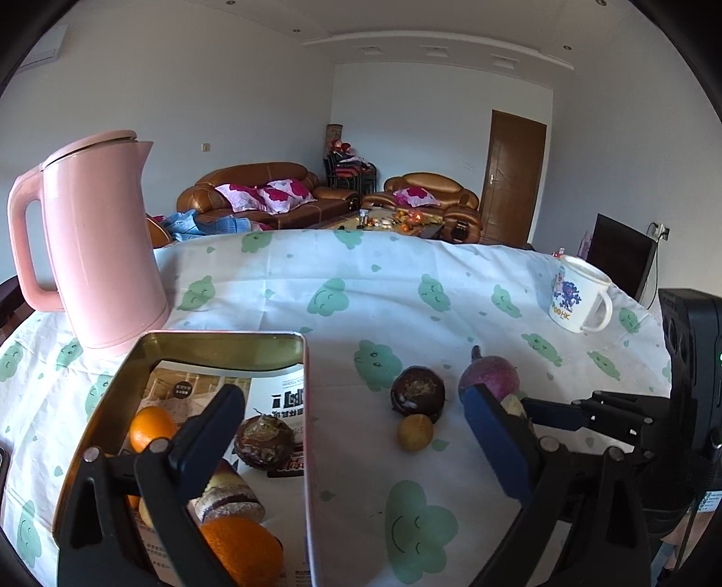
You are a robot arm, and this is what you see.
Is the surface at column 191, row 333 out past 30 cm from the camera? No.
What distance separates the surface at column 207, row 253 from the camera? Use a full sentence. The surface at column 207, row 253 has a depth from the camera of 34.5 cm.
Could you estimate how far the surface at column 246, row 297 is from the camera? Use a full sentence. The camera sees the surface at column 246, row 297 at a depth of 33.0 cm.
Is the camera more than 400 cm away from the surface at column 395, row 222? No.
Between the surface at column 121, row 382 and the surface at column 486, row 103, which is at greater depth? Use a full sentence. When the surface at column 121, row 382 and the surface at column 486, row 103 are compared by camera distance, the farther is the surface at column 486, row 103.
